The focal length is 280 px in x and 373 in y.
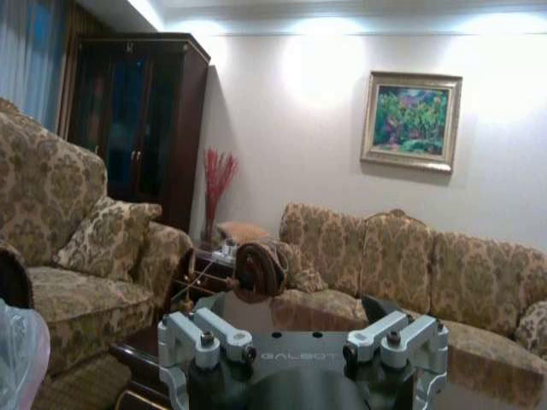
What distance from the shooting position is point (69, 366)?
1.039 metres

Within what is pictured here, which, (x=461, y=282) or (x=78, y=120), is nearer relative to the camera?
(x=461, y=282)

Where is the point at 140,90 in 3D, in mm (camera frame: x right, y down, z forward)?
(-1469, -972, 2997)

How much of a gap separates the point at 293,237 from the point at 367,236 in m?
0.642

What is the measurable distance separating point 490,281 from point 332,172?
1.429 metres

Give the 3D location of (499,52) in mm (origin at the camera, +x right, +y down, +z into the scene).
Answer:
(1940, -1021, 2390)

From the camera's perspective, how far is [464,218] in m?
2.419

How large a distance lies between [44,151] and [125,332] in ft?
2.946

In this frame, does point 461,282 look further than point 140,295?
Yes

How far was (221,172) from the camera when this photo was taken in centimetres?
301.4

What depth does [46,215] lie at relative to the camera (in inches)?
57.90

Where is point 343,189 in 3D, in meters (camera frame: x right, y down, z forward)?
(0.662, -0.151, 2.740)

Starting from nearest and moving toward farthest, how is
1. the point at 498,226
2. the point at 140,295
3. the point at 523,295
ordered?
the point at 140,295
the point at 523,295
the point at 498,226

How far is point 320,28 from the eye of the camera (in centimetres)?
287.1

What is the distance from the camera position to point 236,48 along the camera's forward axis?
3.142 m

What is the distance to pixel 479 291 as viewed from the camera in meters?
2.031

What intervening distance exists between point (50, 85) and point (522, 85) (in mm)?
4823

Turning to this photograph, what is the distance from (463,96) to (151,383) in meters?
2.868

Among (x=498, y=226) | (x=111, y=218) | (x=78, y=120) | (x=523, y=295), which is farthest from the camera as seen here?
(x=78, y=120)

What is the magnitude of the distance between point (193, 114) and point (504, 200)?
303.8 cm

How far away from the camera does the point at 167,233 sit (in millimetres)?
1627

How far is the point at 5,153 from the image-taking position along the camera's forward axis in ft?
4.307
